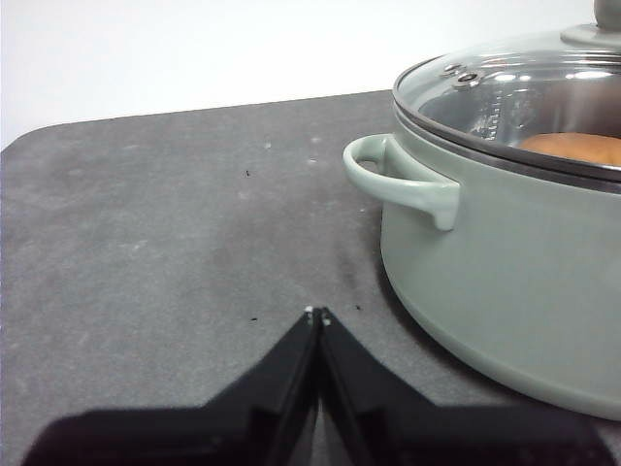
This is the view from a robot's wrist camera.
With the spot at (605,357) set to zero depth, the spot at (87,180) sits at 33.4cm.
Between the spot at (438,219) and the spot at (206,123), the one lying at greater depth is the spot at (206,123).
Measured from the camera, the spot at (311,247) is 37.6cm away.
